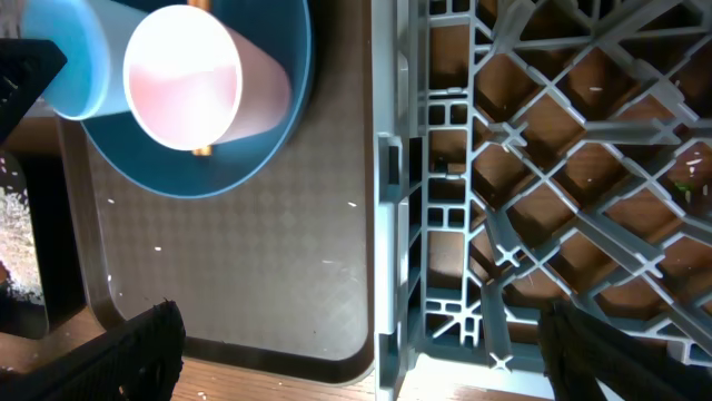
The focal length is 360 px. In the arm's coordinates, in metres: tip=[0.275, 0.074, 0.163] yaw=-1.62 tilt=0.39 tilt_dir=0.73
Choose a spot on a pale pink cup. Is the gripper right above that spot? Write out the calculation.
Pale pink cup: at (206, 85)
Where the gripper would land: (400, 247)
Error right in the picture ≈ -0.144 m
Error up in the picture ≈ 0.087 m
Picture right, in the arm's axes = (cos(yaw), sin(yaw)) = (cos(-1.62), sin(-1.62)) = (-0.049, -0.999)
Picture up, in the arm's axes = (-sin(yaw), cos(yaw)) = (0.999, -0.049)
Move = error right × picture right + error up × picture up = -0.144 × (-0.049, -0.999) + 0.087 × (0.999, -0.049) = (0.094, 0.140) m
Goal = tip + move = (0.275, 0.074) + (0.094, 0.140) = (0.369, 0.214) m
Distance to move = √(0.094² + 0.140²) = 0.169 m
Lined up (within 0.02 m)? 0.169 ≥ 0.02, so no
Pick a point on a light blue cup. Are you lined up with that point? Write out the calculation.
Light blue cup: at (90, 26)
Where the gripper would land: (400, 247)
Error right in the picture ≈ -0.181 m
Error up in the picture ≈ 0.113 m
Picture right, in the arm's axes = (cos(yaw), sin(yaw)) = (cos(-1.62), sin(-1.62)) = (-0.049, -0.999)
Picture up, in the arm's axes = (-sin(yaw), cos(yaw)) = (0.999, -0.049)
Move = error right × picture right + error up × picture up = -0.181 × (-0.049, -0.999) + 0.113 × (0.999, -0.049) = (0.122, 0.175) m
Goal = tip + move = (0.275, 0.074) + (0.122, 0.175) = (0.397, 0.249) m
Distance to move = √(0.122² + 0.175²) = 0.213 m
Lined up (within 0.02 m)? 0.213 ≥ 0.02, so no
